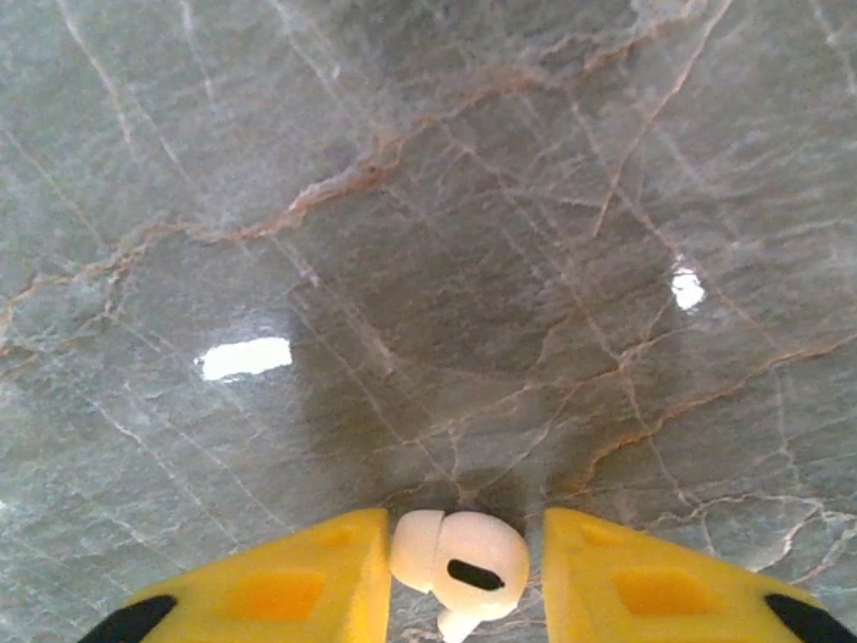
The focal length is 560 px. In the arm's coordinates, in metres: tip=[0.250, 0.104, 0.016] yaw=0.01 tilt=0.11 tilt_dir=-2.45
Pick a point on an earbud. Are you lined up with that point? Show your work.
Earbud: pixel (465, 557)
Spot straight below the gripper: (468, 534)
Offset right in the picture ≈ 0.000 m
Offset up in the picture ≈ 0.003 m
Picture right, in the arm's axes = (cos(yaw), sin(yaw)) = (cos(0.01), sin(0.01)) = (1.000, 0.010)
Picture up, in the arm's axes = (-sin(yaw), cos(yaw)) = (-0.010, 1.000)
Move = offset right * picture right + offset up * picture up = 0.000 * (1.000, 0.010) + 0.003 * (-0.010, 1.000) = (0.000, 0.003) m
Target = tip + move = (0.250, 0.104) + (0.000, 0.003) = (0.250, 0.107) m
Length of the move = sqrt(0.000^2 + 0.003^2) = 0.003 m
Lined up (within 0.02 m)? 0.003 < 0.02, so yes
